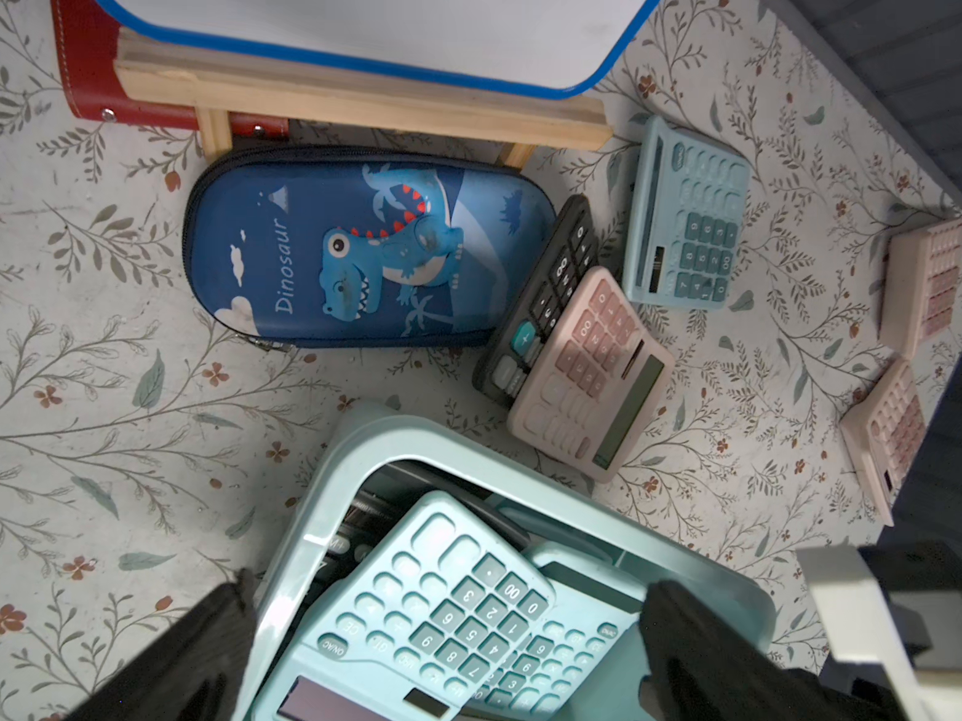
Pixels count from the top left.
To avoid the pink calculator at (593, 376), the gripper should sidestep left.
In the image, the sideways direction away from the teal calculator at (682, 218) for the gripper is left.
The side of the image the pink calculator at (593, 376) must move toward to reach the dinosaur pencil case at (363, 248) is the left.
